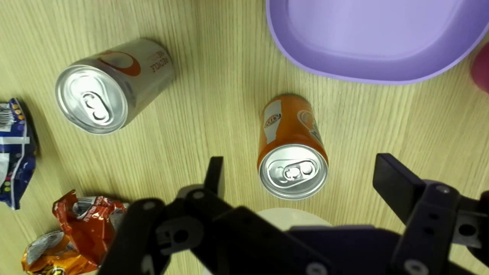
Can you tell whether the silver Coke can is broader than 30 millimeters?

Yes.

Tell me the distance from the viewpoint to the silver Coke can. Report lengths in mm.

195 millimeters.

